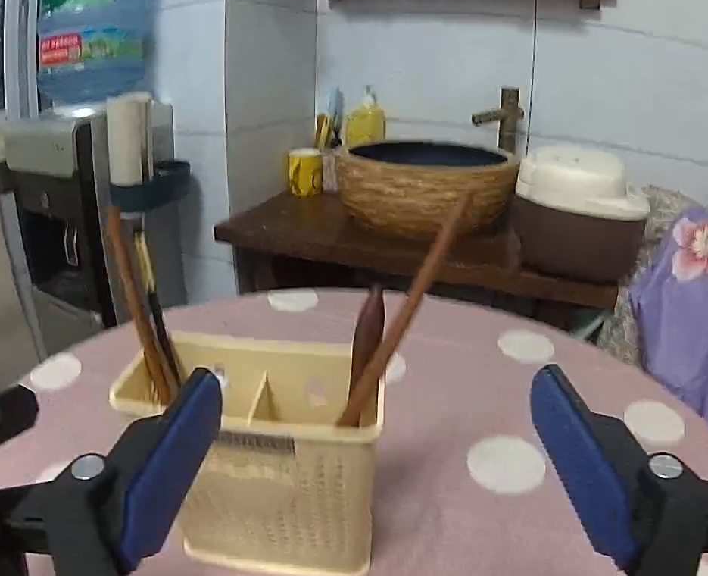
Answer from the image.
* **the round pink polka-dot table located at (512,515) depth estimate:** 32.3 cm
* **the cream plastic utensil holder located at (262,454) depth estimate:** 21.8 cm
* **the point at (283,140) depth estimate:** 112.8 cm
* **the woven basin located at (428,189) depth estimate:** 78.1 cm
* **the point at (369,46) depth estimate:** 111.5 cm
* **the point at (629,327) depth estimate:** 67.8 cm
